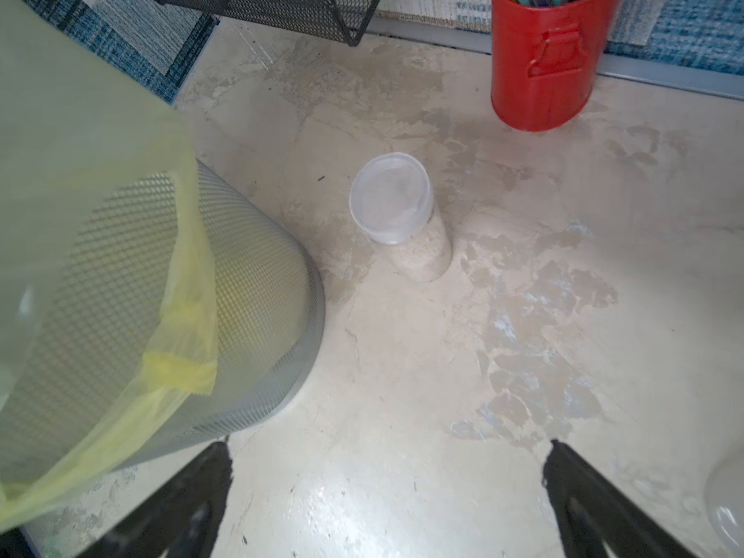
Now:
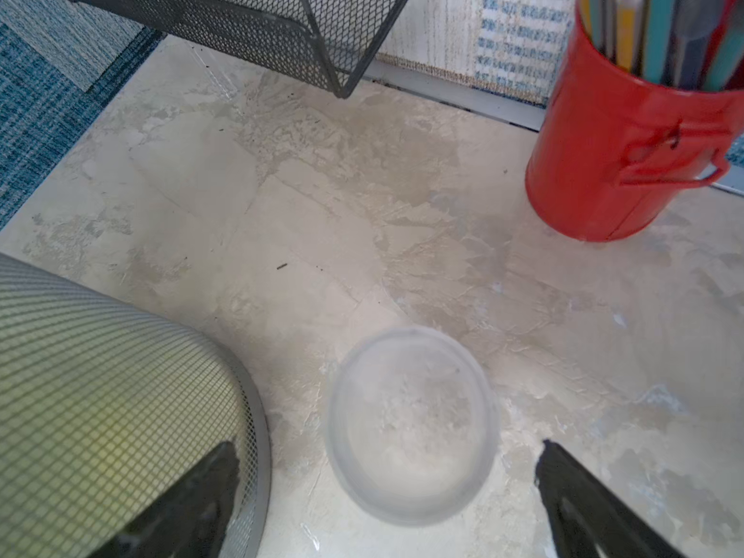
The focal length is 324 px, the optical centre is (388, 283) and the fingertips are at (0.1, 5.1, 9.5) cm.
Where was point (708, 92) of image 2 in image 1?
[557, 5]
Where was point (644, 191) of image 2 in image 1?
[549, 82]
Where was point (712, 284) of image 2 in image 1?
[619, 148]
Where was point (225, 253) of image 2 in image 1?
[281, 175]
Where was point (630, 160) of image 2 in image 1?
[534, 60]
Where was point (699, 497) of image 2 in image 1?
[594, 282]
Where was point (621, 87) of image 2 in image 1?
[513, 12]
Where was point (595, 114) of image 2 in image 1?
[507, 33]
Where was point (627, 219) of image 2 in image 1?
[552, 108]
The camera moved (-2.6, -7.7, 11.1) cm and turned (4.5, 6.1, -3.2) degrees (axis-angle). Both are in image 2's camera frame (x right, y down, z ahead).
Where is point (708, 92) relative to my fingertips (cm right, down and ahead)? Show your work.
In image 1: (557, 5)
Lens distortion: small
Without the rotation = (557, 5) rotated by (-4.5, -6.1, 3.2) degrees = (520, 66)
Disparity in x = 520 − 708 = -188 px
Pixels from centre = 520 − 388 = 132 px
Depth = (focal length × move right − pixels from centre × move ahead) / disparity = (324 × (-2.6) − 132 × 11.1) / (-188) = (-842.4 − 1465.2) / (-188) = -2307.6 / (-188) = 12.3 cm
Right of the camera ≈ 12.2 cm
Down from the camera ≈ -6.8 cm
Offset = (right, down, depth) − fingertips = (12.2, -6.8, 12.3) − (0.1, 5.1, 9.5) = (12.1, -11.9, 2.8) cm
Is that point where the fingertips would close? no
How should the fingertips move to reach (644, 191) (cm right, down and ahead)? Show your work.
In image 1: (549, 82)
Lens distortion: small
Without the rotation = (549, 82) rotated by (-4.5, -6.1, 3.2) degrees = (512, 131)
Disparity in x = 512 − 644 = -132 px
Pixels from centre = 512 − 388 = 124 px
Depth = (focal length × move right − pixels from centre × move ahead) / disparity = (324 × (-2.6) − 124 × 11.1) / (-132) = (-842.4 − 1376.4) / (-132) = -2218.8 / (-132) = 16.8 cm
Right of the camera ≈ 13.3 cm
Down from the camera ≈ -4.4 cm
Offset = (right, down, depth) − fingertips = (13.3, -4.4, 16.8) − (0.1, 5.1, 9.5) = (13.2, -9.5, 7.3) cm
Is that point where the fingertips would close? no
